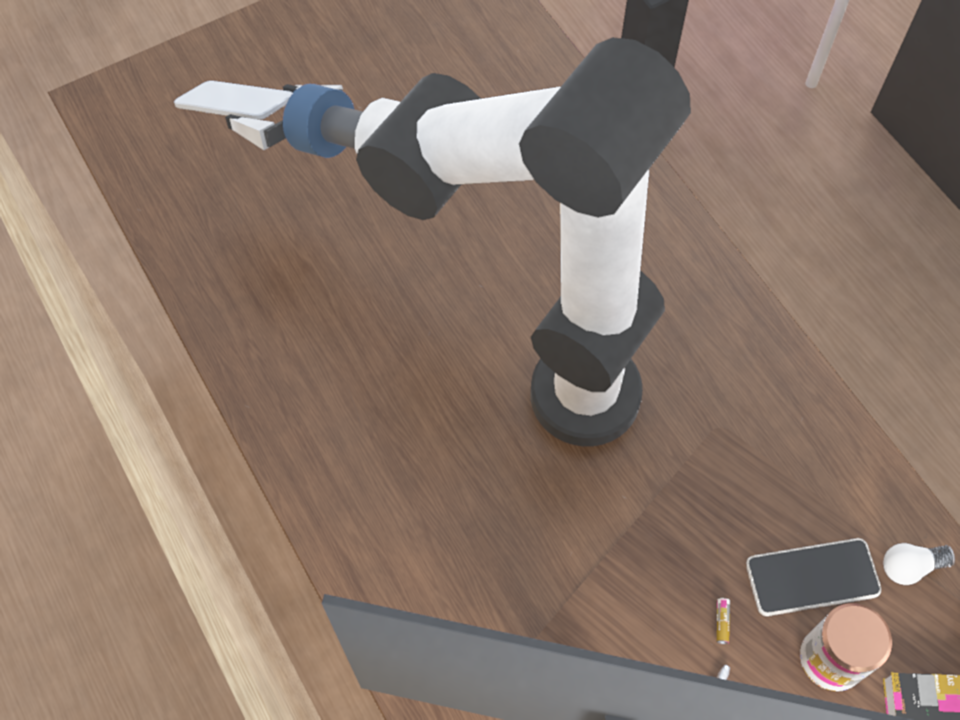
Operator: what is distance of the can at (845,647) to the camera
(A) 2.62m
(B) 1.28m
(C) 0.63m
(D) 5.33m
Robot: B
Operator: Checking: how far is the spot at pixel (959,371) from my camera right now?
(A) 16.78m
(B) 4.78m
(C) 2.55m
(D) 8.96m
Robot: C
Operator: What is the distance between the battery at (723,621) and the can at (845,647), measured point to point?
(A) 0.06m
(B) 0.25m
(C) 0.09m
(D) 0.15m
Robot: D
Operator: Guess how far the phone at (233,100) is from the lens.
(A) 2.46m
(B) 1.46m
Robot: B
Operator: What's the depth to the battery at (723,621)?
(A) 1.39m
(B) 0.76m
(C) 2.54m
(D) 4.64m
Robot: A
